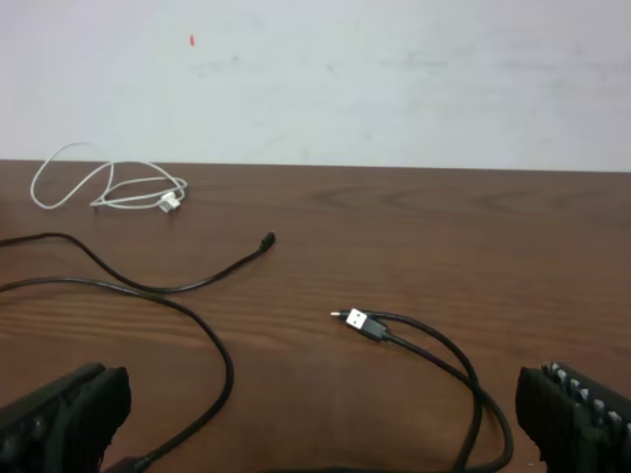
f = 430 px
**What is the distance between the camera and the surface at (401,380), in mm?**
Measured from the camera, the surface at (401,380) is 295 mm away.

**depth check: the surface at (249,159) vs the surface at (475,45), which is farther**
Of the two, the surface at (249,159) and the surface at (475,45), the farther is the surface at (249,159).

**Find the depth of the surface at (526,46). In mm, please.**
The distance between the lens and the surface at (526,46) is 517 mm.

**what is distance of the surface at (605,224) to the camera
In mm, please.**
The estimated depth of the surface at (605,224) from the camera is 471 mm.

**From where this photo was taken, how far away is the surface at (527,57), in mm?**
The distance from the camera to the surface at (527,57) is 523 mm.

**Report the depth value at the surface at (555,41). In mm, please.**
The image puts the surface at (555,41) at a depth of 511 mm.

